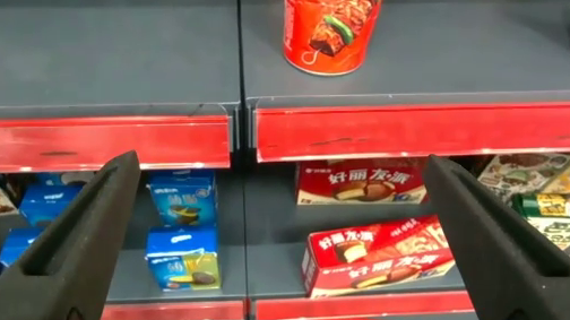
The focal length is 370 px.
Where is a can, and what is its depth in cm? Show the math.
Location: (333, 0)
Edges: (285, 24), (373, 24)
Size in the image = 373 − 285 = 88 px
Physical size ≈ 6.3 cm
Depth = focal length × physical size / size in the image = 370 × 6.3 / 88 = 26.5 cm
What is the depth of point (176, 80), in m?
0.28
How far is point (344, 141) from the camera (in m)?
0.28
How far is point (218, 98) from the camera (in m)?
0.27
